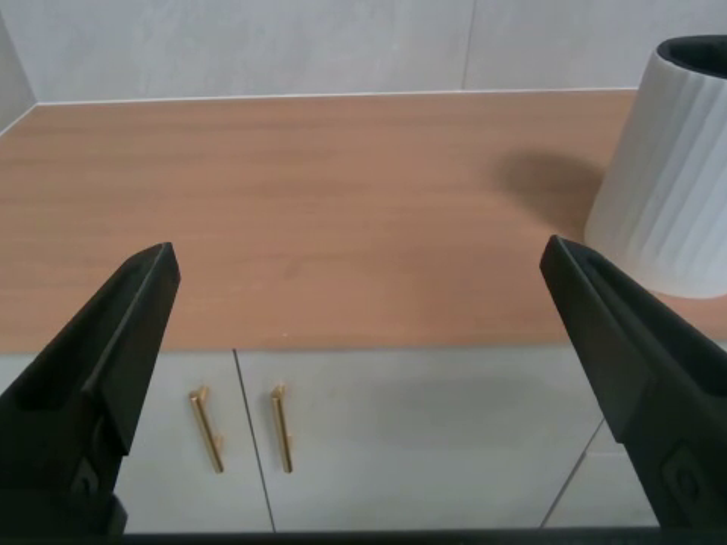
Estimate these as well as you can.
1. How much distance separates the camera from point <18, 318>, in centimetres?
About 42.6 cm.
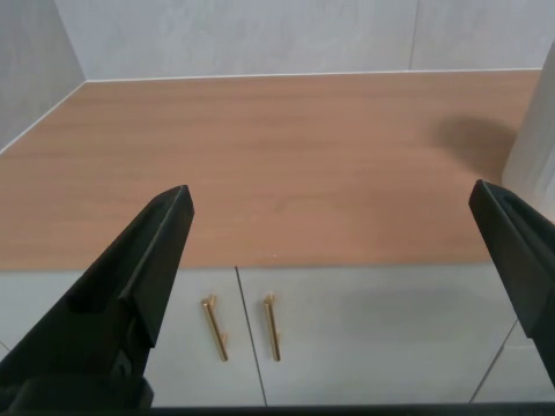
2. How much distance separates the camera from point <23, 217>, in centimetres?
About 52.2 cm.
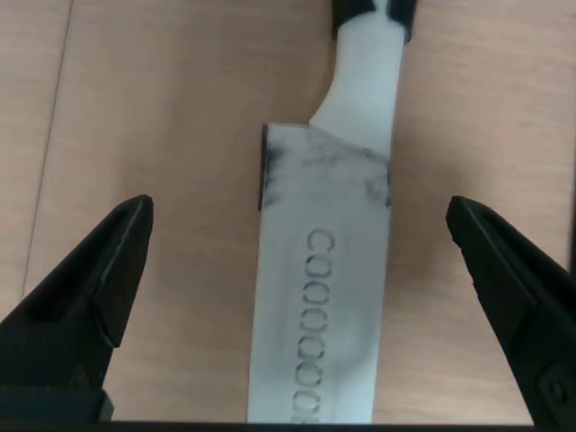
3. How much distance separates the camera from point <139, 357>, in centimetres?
About 13.1 cm.
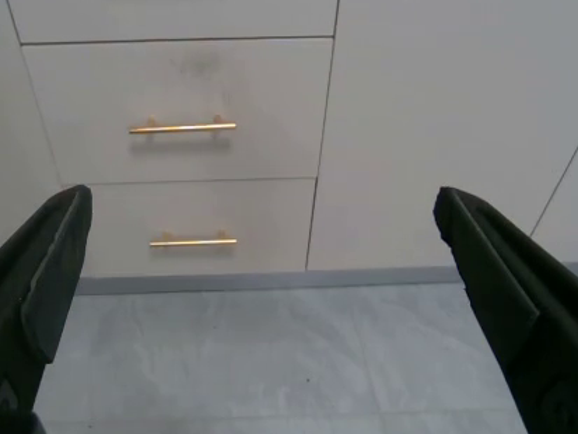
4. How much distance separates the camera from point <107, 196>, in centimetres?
About 70.1 cm.
